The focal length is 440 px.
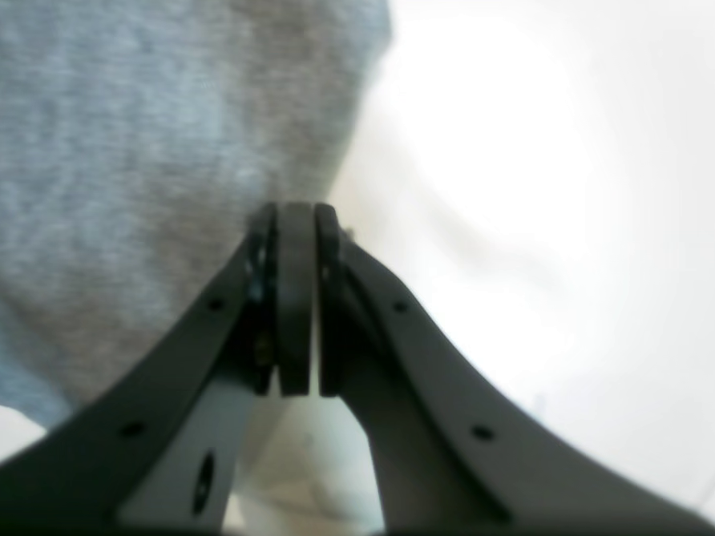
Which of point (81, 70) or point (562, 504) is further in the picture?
point (81, 70)

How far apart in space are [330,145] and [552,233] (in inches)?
3.29

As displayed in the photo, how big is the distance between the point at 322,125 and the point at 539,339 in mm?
111

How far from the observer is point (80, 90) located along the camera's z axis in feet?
0.481

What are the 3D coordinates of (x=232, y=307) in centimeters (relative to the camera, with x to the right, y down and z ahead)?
(-2.4, 0.7, 8.1)

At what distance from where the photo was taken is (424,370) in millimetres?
69

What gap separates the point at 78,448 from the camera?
0.164ft

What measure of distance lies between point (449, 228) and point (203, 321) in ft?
0.357

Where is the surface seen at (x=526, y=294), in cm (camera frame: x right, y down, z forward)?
(6.0, 1.0, 16.7)

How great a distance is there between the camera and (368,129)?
0.521 ft

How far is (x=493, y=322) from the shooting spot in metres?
0.170

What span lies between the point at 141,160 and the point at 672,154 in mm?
179

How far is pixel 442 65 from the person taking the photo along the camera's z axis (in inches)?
6.04

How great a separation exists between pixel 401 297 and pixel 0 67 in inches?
6.61

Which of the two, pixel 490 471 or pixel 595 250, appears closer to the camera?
pixel 490 471

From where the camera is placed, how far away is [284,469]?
0.190 metres

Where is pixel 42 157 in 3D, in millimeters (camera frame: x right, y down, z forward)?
(-117, -41, 151)

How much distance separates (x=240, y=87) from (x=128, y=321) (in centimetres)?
9.7

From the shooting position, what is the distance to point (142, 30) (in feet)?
0.490

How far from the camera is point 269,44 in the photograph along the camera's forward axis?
152 millimetres

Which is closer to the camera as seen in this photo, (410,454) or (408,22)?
(410,454)
